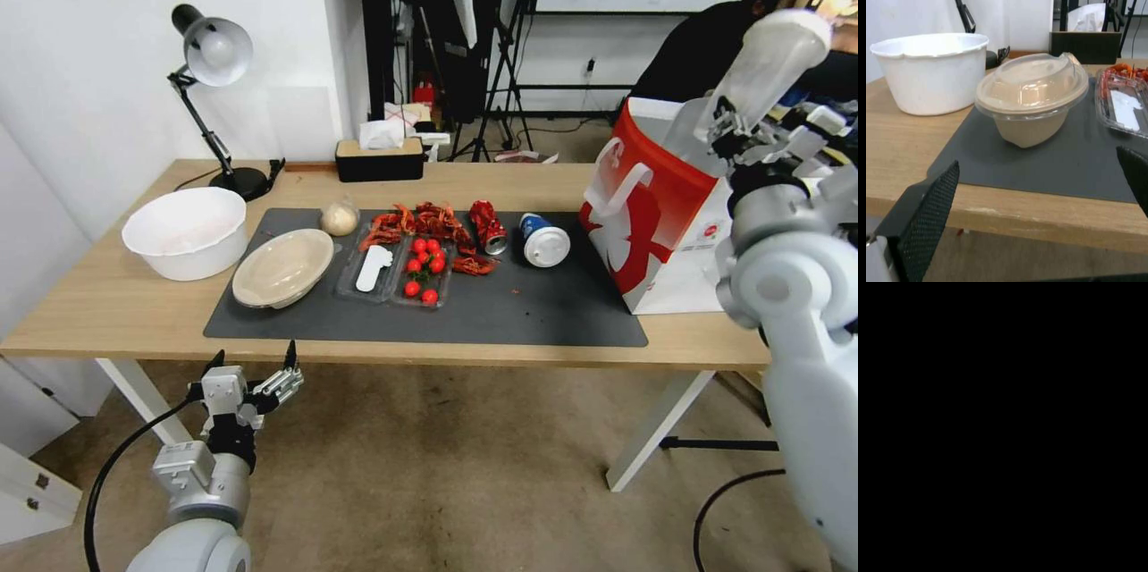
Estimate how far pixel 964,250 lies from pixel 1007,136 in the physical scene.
I get 94.1 centimetres.
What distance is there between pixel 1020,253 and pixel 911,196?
Estimated: 102.7 centimetres.
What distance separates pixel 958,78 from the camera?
Somewhere near 36.4 centimetres.
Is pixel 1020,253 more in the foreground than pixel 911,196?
No
